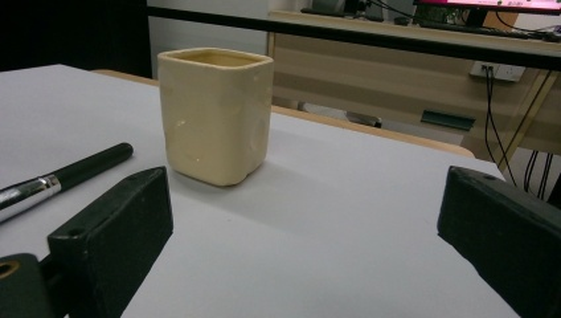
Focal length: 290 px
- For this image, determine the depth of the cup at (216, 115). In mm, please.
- Looks like 226 mm.
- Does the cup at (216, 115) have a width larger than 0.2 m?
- no
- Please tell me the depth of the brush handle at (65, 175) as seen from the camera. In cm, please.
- 23.9 cm, roughly.
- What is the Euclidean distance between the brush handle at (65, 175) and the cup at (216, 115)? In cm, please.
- It's about 13.9 cm.
